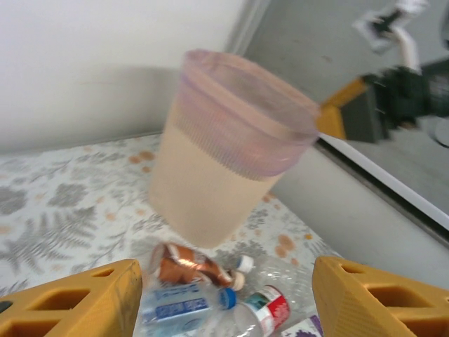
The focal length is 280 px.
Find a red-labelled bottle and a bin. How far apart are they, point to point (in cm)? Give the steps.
Red-labelled bottle: pixel (270, 309), depth ≈ 41.9 cm
Bin: pixel (224, 176), depth ≈ 43.0 cm
Offset across the image ≈ 21.4 cm
Depth offset = 43.0 − 41.9 = 1.1 cm
Straight-line distance = √(offset across the image² + depth offset²) = √(21.4² + 1.1²) = 21.4 cm
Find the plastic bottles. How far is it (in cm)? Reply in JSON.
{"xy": [211, 295], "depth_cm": 43.3}
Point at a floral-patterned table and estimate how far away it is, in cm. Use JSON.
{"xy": [64, 211], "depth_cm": 47.3}
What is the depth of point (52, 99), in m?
0.552
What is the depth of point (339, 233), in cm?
84.3
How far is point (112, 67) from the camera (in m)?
0.607
